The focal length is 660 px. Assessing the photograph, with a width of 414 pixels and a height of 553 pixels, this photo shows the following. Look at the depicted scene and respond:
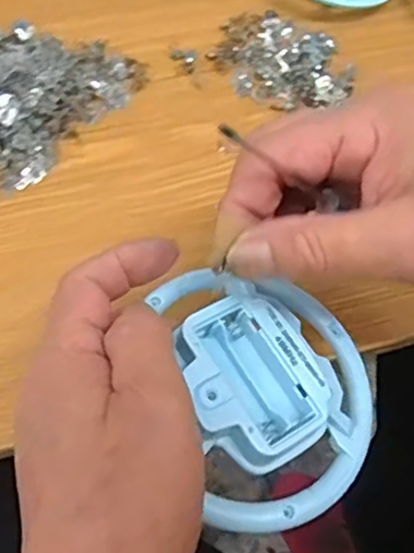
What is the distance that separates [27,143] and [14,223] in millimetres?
46

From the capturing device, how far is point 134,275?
270mm

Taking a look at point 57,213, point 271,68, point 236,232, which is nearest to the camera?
point 236,232

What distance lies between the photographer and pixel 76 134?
367 millimetres

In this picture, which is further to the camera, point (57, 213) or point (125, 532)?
point (57, 213)

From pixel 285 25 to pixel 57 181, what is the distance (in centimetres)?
18.1

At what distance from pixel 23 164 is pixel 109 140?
0.050m

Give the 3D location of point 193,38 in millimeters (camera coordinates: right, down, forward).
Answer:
(-9, -155, 416)

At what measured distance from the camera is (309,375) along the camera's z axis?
0.253m

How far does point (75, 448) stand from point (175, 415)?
0.032 meters

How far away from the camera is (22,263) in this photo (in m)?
0.336

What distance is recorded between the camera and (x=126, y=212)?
35.2 cm

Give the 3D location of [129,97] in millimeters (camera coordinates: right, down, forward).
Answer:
(-47, -107, 384)

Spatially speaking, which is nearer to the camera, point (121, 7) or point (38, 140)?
point (38, 140)

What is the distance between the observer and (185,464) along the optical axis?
0.207m

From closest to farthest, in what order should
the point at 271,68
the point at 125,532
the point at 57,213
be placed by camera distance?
the point at 125,532
the point at 57,213
the point at 271,68

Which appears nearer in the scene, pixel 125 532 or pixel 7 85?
pixel 125 532

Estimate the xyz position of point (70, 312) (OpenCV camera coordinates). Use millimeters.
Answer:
(-49, 13, 240)

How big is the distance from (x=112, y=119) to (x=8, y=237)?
9.3 cm

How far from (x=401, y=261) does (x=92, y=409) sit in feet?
0.358

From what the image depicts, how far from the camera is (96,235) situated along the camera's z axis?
1.133 feet

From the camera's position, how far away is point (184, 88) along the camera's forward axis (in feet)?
1.271

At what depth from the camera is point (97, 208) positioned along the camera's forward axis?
0.351 m
